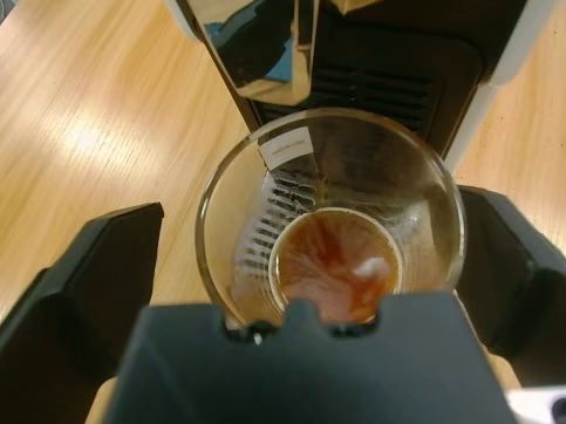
[request] Estimate the distance from the camera to the surface at [20, 230]. Round it.
[reply] It's 0.25 meters away.
[request] Is the surface at [108, 323] or is the surface at [397, 118] the farther one from the camera?
[reply] The surface at [397, 118] lies farther out.
[request] What is the depth value of the surface at [347, 28]? Round it.
[reply] About 0.09 meters from the camera.
